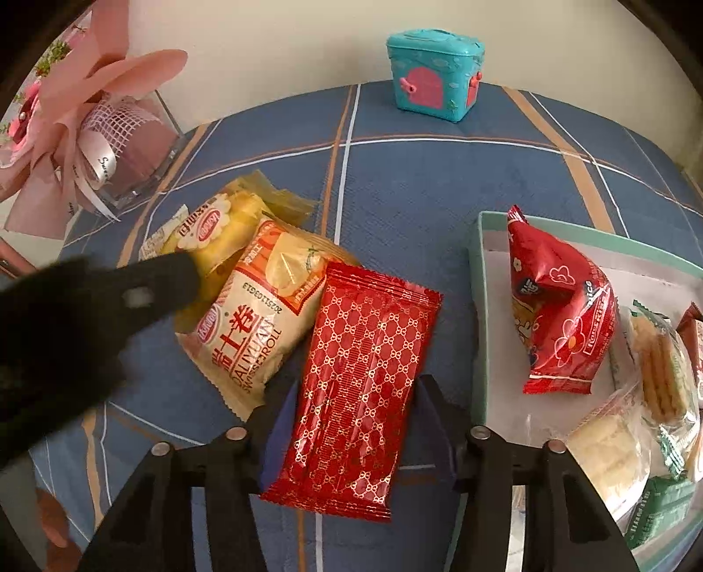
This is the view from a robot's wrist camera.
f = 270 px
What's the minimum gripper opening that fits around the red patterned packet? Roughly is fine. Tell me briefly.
Best guess: 47 mm.

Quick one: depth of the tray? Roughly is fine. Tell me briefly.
Roughly 117 mm.

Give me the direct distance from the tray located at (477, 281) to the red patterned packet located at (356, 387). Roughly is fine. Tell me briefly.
Estimated: 73 mm.

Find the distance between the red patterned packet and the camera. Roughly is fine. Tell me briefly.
Around 111 mm.

